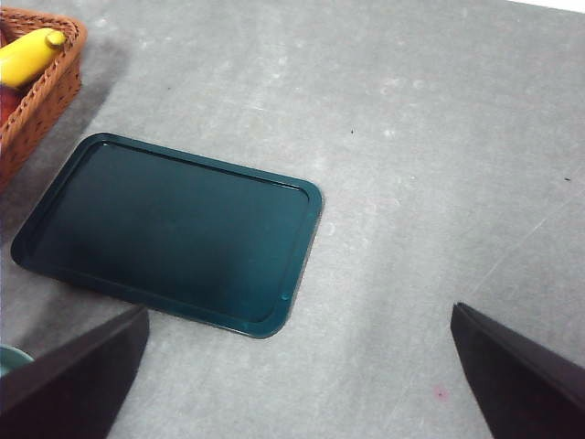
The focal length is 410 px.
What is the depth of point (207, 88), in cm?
49.9
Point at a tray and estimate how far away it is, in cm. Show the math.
Location: (174, 229)
Edge pixels: (45, 192), (305, 266)
Size in pixels = sqrt((305 - 45)**2 + (266 - 192)**2) = 270 px
Real size ~ 27.3 cm
Depth = focal length * real size / size in pixels = 410 * 27.3 / 270 = 41.5 cm
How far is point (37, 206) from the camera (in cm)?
41.1
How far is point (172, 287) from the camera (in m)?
0.370
